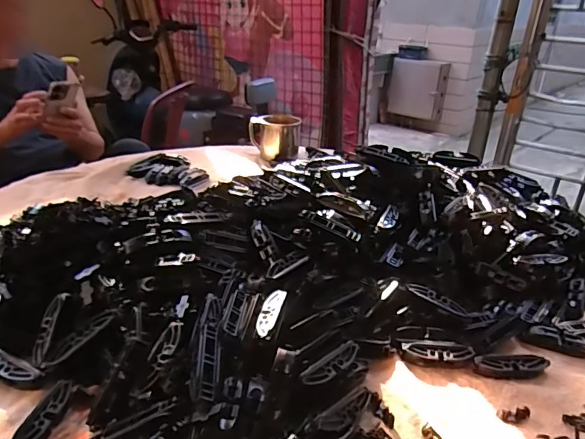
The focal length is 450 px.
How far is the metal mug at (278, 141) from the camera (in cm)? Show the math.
Opposite edges: (249, 138), (299, 138)
Physical span ≈ 11.6 cm
Apparent span = 299 - 249 = 50 px
Distance from the camera = focal length × physical span / apparent span = 450 × 11.6 / 50 = 104.4 cm
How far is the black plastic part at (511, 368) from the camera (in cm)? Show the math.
Opposite edges: (472, 365), (549, 365)
Physical span ≈ 7.8 cm
Apparent span = 549 - 472 = 77 px
Distance from the camera = focal length × physical span / apparent span = 450 × 7.8 / 77 = 45.6 cm
